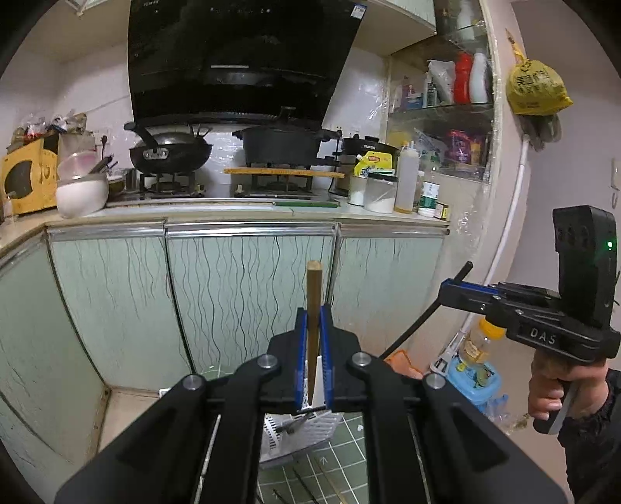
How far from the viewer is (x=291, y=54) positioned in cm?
66.8

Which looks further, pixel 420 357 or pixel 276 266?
pixel 420 357

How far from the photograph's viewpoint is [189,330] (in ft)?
2.074

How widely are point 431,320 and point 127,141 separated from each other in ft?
5.188

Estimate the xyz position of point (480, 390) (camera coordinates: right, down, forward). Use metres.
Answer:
(0.649, 0.507, 0.635)

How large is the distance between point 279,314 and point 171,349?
0.382 m

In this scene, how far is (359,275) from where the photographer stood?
70.9cm

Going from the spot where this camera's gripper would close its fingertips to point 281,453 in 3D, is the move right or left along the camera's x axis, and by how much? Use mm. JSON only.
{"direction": "left", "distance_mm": 45}

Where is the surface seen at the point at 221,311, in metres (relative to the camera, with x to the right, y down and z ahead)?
(-0.256, 0.153, 0.640)

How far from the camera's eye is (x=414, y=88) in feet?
2.854

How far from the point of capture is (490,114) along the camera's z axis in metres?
0.522

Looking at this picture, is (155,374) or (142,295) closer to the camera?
(142,295)

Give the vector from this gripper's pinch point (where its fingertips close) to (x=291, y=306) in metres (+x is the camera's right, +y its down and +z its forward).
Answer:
(-0.057, 0.110, 0.569)

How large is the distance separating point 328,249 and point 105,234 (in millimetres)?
626

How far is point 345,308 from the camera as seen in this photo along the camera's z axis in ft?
2.442

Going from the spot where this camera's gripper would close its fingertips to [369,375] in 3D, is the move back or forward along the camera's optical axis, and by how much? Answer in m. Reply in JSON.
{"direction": "back", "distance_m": 0.061}

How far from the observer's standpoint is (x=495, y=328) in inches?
26.81

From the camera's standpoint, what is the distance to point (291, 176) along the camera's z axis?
87.8 centimetres

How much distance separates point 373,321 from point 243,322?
44.5 cm

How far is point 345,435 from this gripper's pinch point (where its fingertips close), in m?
0.396

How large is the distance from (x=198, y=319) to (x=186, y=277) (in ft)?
0.456

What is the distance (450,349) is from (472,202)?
539 mm

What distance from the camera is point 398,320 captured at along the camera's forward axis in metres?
0.853

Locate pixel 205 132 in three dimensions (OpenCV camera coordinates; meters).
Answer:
(-0.490, -0.587, 0.923)

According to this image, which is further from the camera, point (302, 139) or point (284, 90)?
point (284, 90)

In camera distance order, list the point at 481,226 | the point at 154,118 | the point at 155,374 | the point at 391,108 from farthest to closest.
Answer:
the point at 391,108
the point at 154,118
the point at 155,374
the point at 481,226

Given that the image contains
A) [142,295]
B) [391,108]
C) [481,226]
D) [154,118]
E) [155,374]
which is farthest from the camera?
[391,108]
